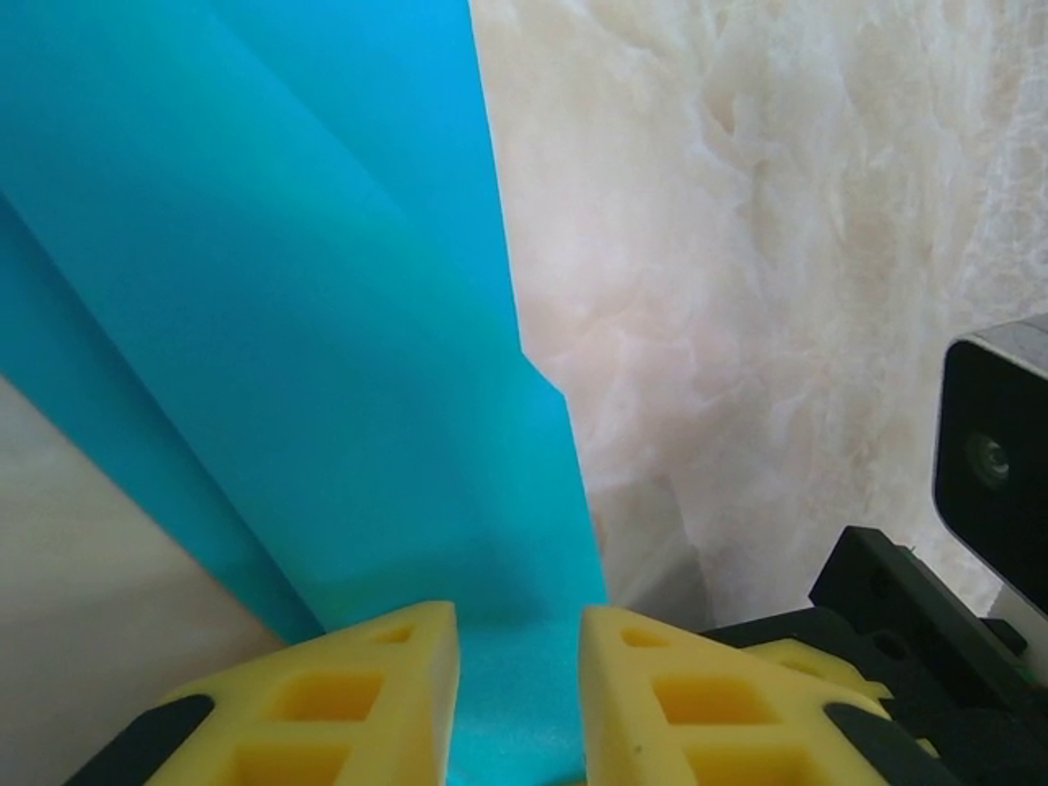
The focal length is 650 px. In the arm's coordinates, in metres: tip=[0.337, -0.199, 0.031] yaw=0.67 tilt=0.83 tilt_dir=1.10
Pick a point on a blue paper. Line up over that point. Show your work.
Blue paper: at (285, 254)
Spot straight below the gripper: (470, 609)
Error right in the image ≈ -0.026 m
Error up in the image ≈ 0.054 m
Image right, in the arm's axes = (cos(yaw), sin(yaw)) = (cos(0.67), sin(0.67)) = (0.784, 0.621)
Image up, in the arm's axes = (-sin(yaw), cos(yaw)) = (-0.621, 0.784)
Move = error right × image right + error up × image up = -0.026 × (0.784, 0.621) + 0.054 × (-0.621, 0.784) = (-0.054, 0.026) m
New position = tip + move = (0.337, -0.199) + (-0.054, 0.026) = (0.283, -0.173) m
Distance to move = √((-0.054)² + 0.026²) = 0.060 m
Lined up to begin with (within 0.02 m)? 0.060 ≥ 0.02, so no
